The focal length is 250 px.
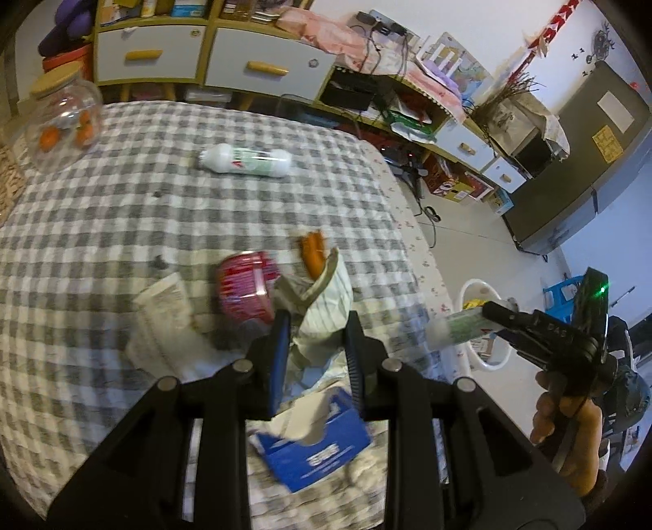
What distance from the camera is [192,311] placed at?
0.668ft

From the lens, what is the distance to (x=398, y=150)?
947 mm

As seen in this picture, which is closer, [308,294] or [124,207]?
[308,294]

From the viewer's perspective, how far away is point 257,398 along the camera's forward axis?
6.4 centimetres

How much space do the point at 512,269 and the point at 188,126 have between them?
5.901 feet

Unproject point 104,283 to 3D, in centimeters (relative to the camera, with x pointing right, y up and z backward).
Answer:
(-19.9, -2.4, -17.2)

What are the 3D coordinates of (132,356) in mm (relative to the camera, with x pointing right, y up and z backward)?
(-149, -79, -151)

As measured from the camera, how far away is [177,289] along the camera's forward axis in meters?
0.20

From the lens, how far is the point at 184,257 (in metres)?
0.23

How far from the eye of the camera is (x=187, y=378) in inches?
6.75

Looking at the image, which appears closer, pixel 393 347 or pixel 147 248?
pixel 147 248

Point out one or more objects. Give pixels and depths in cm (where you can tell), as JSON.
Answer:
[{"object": "red can", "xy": [245, 285], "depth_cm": 20.2}, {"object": "checked tablecloth", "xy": [102, 212], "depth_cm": 19.8}, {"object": "orange scrap", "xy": [312, 255], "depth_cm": 27.2}, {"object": "blue tissue box", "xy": [318, 453]}]

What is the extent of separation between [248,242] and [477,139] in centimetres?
119.8

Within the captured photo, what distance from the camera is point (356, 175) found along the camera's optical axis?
399mm

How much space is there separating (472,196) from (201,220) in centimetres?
167.0

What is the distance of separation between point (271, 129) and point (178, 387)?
404mm

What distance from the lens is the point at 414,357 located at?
27.5cm
